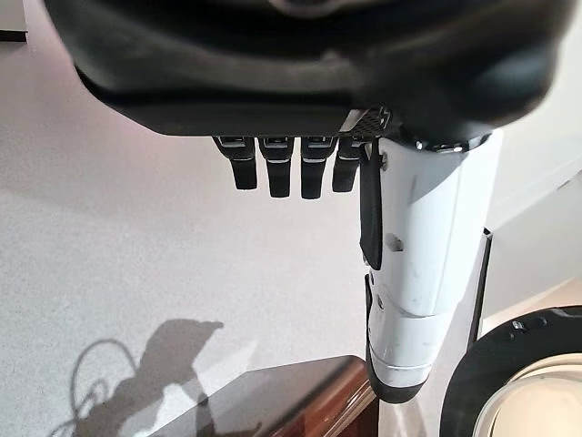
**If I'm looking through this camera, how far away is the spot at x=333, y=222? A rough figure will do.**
Approximately 1.05 m

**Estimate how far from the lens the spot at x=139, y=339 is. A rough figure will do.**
Approximately 0.58 m

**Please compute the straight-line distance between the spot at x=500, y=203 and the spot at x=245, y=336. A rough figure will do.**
Approximately 1.44 m

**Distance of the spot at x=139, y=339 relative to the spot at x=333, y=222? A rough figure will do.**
Approximately 0.68 m

